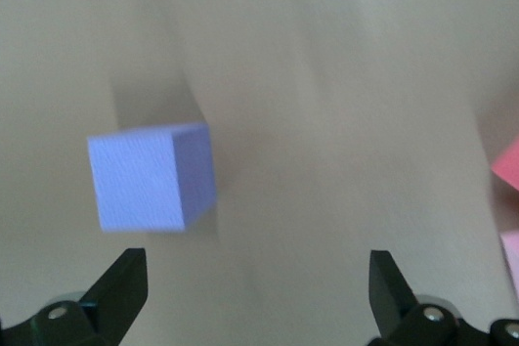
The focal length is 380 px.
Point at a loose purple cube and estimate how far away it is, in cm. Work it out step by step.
Pixel: (151, 177)
Edges: (94, 187), (213, 173)
Apparent span = sqrt((213 - 94)^2 + (187 - 173)^2) = 120 px
True span: about 8.1 cm
Depth = focal length * true span / apparent span = 380 * 8.1 / 120 = 25.6 cm
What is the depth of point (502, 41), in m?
0.244
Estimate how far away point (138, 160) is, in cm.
23.8
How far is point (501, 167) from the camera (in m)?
0.248
